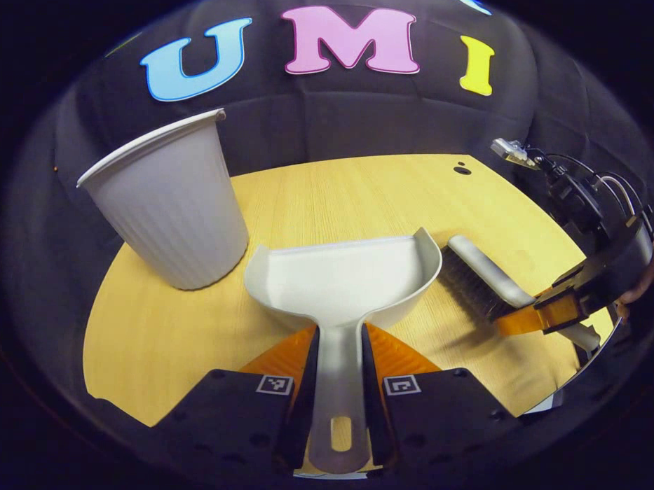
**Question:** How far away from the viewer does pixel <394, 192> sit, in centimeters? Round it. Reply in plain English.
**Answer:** Looking through the camera, pixel <394, 192> is about 45 cm away.

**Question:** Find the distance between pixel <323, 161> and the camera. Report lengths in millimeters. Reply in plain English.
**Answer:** From the lens, pixel <323, 161> is about 627 mm away.

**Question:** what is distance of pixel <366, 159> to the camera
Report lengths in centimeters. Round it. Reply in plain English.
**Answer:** The camera sees pixel <366, 159> at a depth of 61 cm.

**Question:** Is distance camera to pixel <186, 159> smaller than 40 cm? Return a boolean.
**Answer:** true

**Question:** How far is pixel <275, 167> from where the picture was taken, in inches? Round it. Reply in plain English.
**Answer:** In this image, the depth of pixel <275, 167> is roughly 25 in.

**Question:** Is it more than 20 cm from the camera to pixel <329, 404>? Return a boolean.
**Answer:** false

